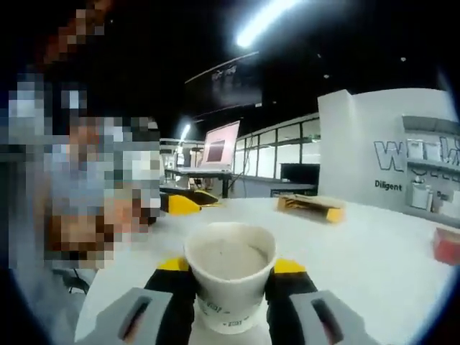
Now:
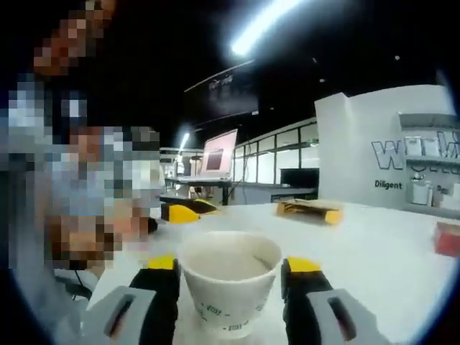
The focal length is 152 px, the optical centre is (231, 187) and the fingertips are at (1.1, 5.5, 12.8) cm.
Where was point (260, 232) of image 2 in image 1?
[261, 226]
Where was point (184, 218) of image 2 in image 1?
[184, 210]
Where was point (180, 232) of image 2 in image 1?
[180, 224]
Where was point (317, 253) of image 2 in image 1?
[316, 251]
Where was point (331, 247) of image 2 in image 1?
[333, 246]
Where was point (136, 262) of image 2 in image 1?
[137, 254]
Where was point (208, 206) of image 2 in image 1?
[209, 197]
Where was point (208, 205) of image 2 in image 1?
[209, 197]
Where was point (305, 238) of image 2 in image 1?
[306, 235]
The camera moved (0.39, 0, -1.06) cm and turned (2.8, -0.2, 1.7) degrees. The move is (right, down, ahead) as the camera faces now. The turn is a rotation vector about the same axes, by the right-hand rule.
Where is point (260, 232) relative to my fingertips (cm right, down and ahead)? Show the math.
Match in image 1: (261, 226)
Lens distortion: small
Corrected for the turn = (261, 226) rotated by (-2.8, 0.2, -1.7) degrees = (263, 233)
Shift in x = 263 - 260 = 3 px, too small to triangulate
Estimated depth ~ 35.8 cm
Right of the camera ~ 7.1 cm
Down from the camera ~ 11.2 cm
From the fingertips = (right, down, depth) - fingertips = (7.1, 11.2, 35.8) - (1.1, 5.5, 12.8) = (6.0, 5.7, 23.0) cm
Between the fingers? no
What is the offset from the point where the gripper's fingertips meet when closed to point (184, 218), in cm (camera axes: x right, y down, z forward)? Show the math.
Match in image 1: (184, 210)
Lens distortion: small
Corrected for the turn = (184, 210) rotated by (-2.8, 0.2, -1.7) degrees = (185, 219)
Shift in x = 185 - 184 = 1 px, too small to triangulate
Estimated depth ~ 21.7 cm
Right of the camera ~ -7.1 cm
Down from the camera ~ 4.8 cm
From the fingertips = (right, down, depth) - fingertips = (-7.1, 4.8, 21.7) - (1.1, 5.5, 12.8) = (-8.2, -0.7, 8.9) cm
Between the fingers? no
